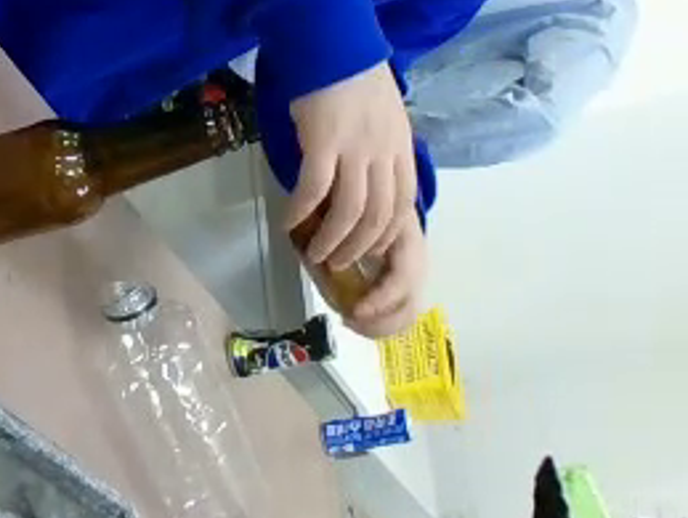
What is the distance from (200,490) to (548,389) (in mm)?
3269

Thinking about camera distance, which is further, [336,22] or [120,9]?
[120,9]

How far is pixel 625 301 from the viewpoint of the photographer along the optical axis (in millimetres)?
3440

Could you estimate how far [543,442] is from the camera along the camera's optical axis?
12.591 ft

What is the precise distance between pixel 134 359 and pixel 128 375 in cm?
1.6

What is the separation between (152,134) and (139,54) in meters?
0.300

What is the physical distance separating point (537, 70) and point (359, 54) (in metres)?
0.851

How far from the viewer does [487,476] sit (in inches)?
151.30

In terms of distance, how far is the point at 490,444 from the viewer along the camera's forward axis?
3.884 meters

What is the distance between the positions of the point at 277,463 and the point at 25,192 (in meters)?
0.682

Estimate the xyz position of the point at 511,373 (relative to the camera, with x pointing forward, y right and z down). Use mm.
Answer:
(3932, 700, 471)

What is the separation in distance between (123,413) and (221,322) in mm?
301

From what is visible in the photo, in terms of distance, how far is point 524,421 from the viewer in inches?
152.90

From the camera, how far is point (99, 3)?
673mm

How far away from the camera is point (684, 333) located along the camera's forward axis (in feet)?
12.323

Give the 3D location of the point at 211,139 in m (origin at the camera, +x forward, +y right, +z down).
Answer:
(0.452, -0.063, -0.057)

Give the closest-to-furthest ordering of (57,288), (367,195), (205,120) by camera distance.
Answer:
(205,120), (367,195), (57,288)

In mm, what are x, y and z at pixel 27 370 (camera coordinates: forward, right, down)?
(573, -196, 70)

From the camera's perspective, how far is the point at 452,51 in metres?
1.405

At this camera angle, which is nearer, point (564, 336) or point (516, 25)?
point (516, 25)

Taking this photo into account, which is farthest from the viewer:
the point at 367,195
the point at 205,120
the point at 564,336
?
the point at 564,336

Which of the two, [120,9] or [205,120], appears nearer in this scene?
[205,120]

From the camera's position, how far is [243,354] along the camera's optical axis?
0.997 metres
